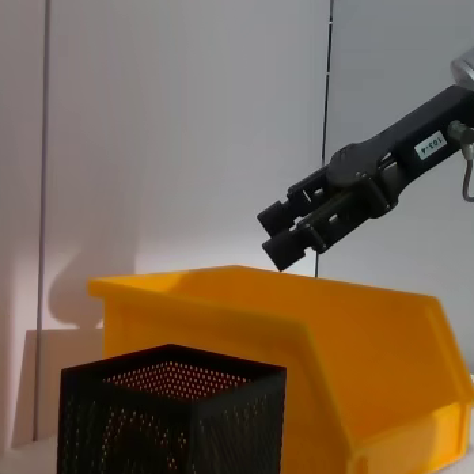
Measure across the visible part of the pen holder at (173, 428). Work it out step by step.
Actual span ≈ 9.6 cm
Edges: (59, 445), (280, 457)
Span in pixels = sqrt((280 - 59)^2 + (457 - 445)^2) = 221 px
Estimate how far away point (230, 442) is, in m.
0.348
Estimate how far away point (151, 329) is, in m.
0.507
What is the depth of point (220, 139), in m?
0.745
